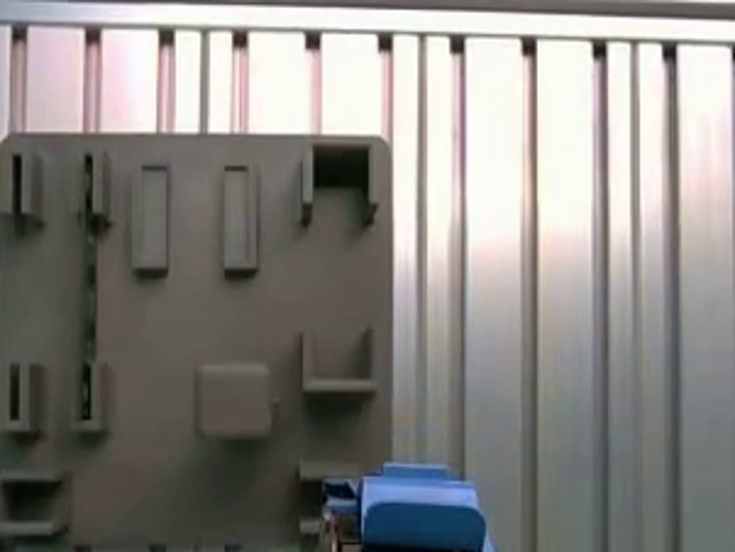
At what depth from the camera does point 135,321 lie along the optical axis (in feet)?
1.651

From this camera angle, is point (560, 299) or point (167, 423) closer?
point (167, 423)

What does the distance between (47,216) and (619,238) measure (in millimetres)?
307

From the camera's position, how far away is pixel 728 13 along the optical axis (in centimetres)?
56.8

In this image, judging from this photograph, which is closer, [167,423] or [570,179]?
[167,423]

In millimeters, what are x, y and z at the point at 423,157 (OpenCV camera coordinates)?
(30, -63, 541)

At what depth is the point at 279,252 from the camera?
51.6cm

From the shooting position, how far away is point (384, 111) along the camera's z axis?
21.48 inches

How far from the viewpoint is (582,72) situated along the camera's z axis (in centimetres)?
55.7

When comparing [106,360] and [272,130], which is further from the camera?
[272,130]

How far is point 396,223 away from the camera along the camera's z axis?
533 millimetres

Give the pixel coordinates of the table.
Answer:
[733,304]

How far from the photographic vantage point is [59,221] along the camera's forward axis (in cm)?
51.0

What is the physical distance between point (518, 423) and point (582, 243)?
10.5cm

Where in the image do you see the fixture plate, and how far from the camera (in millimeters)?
(196, 340), 504 millimeters

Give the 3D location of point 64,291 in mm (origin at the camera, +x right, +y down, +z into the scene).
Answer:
(-158, 9, 504)

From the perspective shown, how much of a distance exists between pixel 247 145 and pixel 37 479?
8.03 inches

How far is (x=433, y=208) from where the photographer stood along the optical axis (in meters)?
0.536

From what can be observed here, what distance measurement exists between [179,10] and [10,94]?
10.1 cm
